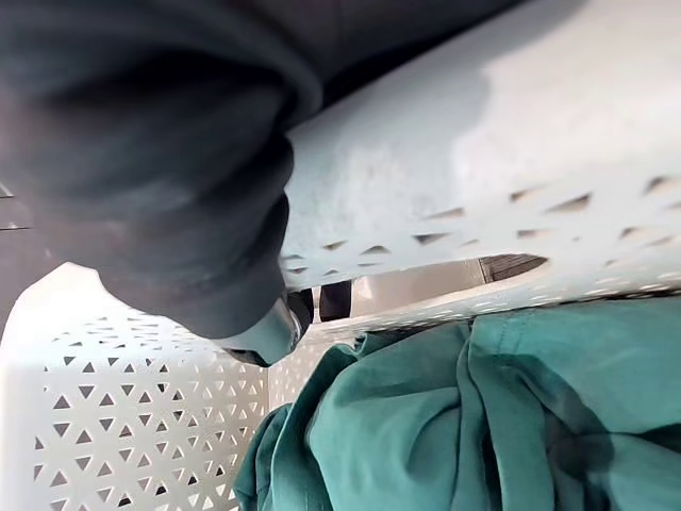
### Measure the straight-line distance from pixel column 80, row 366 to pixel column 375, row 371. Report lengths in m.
I'd say 0.180 m.

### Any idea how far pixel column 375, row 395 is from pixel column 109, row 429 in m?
0.177 m

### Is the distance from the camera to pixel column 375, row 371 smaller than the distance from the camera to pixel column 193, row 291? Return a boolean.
false

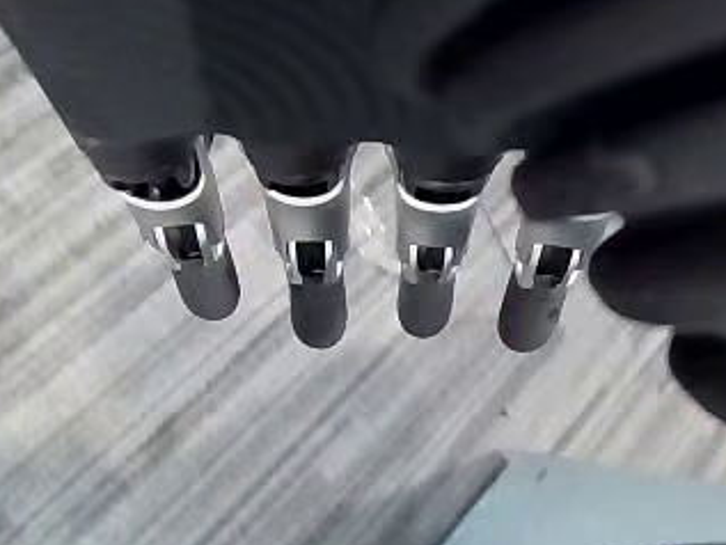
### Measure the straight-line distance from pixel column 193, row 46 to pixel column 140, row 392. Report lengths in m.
I'd say 0.569 m.

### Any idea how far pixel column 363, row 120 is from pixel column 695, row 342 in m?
0.047 m

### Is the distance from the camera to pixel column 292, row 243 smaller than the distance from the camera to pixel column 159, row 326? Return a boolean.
true

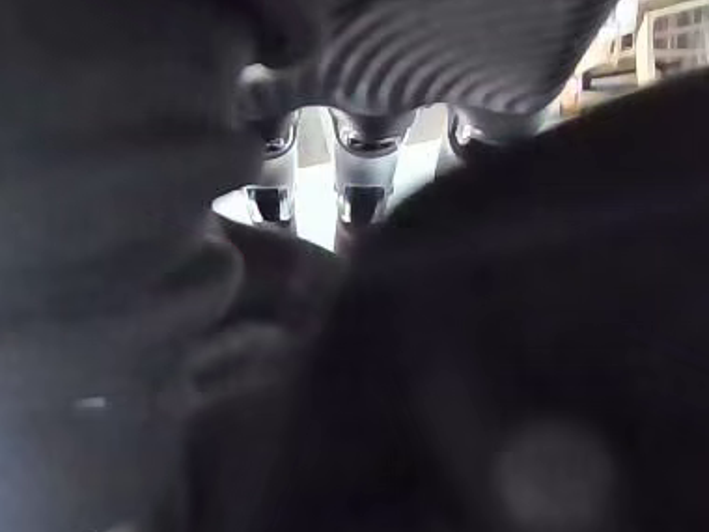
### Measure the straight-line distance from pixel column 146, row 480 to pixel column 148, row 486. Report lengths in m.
I'd say 0.001 m.

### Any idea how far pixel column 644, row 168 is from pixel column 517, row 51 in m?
0.035 m

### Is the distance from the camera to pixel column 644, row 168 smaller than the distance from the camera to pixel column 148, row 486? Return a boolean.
false

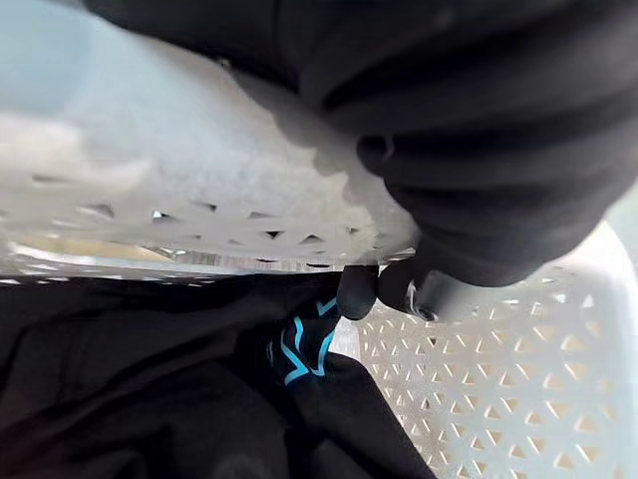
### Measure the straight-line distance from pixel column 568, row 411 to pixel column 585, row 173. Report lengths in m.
I'd say 0.123 m.

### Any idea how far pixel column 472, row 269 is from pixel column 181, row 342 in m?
0.113 m

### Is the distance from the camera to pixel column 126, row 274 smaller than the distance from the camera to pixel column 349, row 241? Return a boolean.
false

